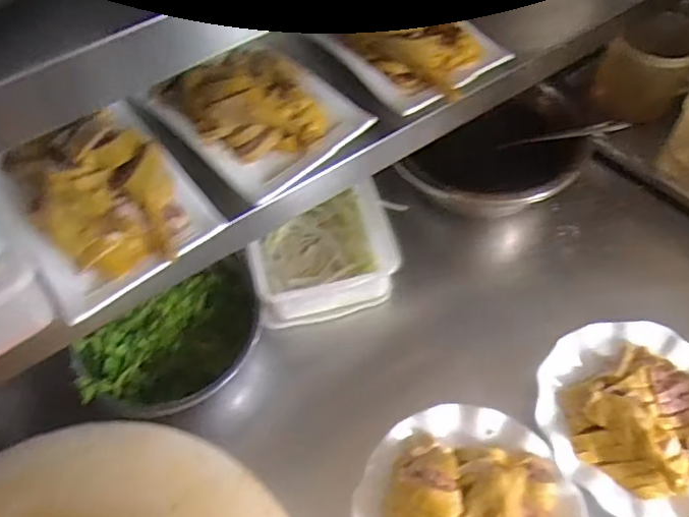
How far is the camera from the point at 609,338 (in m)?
0.654

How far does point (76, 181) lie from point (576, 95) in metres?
0.657

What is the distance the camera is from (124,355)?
0.668m

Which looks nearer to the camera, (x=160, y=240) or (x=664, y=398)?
(x=160, y=240)

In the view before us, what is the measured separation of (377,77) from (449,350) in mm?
568

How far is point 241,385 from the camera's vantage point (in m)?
0.720

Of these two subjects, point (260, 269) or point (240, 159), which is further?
point (260, 269)

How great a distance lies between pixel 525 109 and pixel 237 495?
606mm

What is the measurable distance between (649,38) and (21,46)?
84.3 cm

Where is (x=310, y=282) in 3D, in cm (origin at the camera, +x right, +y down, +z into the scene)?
(-4.4, 3.1, 73.4)

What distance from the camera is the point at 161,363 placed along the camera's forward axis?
67.5cm

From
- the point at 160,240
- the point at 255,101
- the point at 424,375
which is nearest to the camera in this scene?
the point at 160,240

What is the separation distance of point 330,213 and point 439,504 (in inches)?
16.21

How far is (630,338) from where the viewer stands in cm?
66.7

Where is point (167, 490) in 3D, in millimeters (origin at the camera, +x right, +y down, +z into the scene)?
(-172, 224, 548)

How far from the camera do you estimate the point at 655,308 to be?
0.745 meters

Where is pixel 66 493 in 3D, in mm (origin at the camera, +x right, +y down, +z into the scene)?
(-270, 228, 549)

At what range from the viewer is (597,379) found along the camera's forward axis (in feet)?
2.045

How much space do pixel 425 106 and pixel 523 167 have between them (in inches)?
11.06

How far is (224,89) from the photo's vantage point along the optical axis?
0.558 metres

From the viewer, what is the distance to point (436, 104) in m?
0.583

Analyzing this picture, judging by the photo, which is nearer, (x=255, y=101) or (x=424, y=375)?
(x=255, y=101)

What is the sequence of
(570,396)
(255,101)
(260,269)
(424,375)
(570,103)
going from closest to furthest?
(255,101), (570,396), (260,269), (570,103), (424,375)
